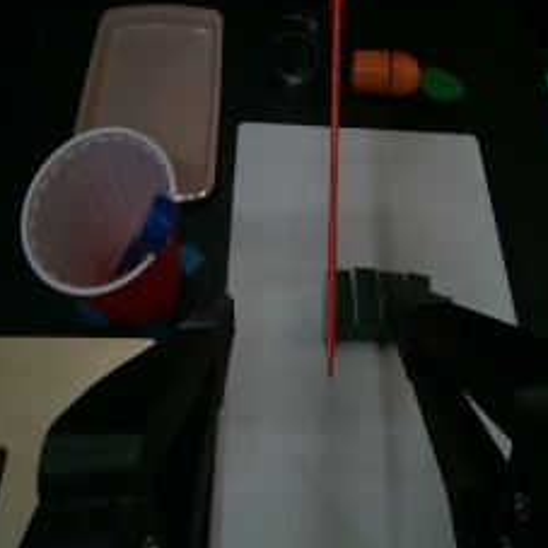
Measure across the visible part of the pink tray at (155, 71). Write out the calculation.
True size ≈ 16.2 cm
Edge pixels: (83, 96), (217, 106)
Size in the image = √((217 − 83)² + (106 − 96)²) = 134 px
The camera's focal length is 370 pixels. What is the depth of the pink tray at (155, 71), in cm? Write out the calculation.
Distance = focal length × true size / size in the image = 370 × 16.2 / 134 = 44.7 cm
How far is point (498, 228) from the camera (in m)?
0.434
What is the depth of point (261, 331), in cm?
37.2
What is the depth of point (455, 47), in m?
0.538
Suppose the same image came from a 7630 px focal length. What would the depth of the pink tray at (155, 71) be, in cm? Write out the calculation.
Distance = focal length × true size / size in the image = 7630 × 16.2 / 134 = 922.4 cm
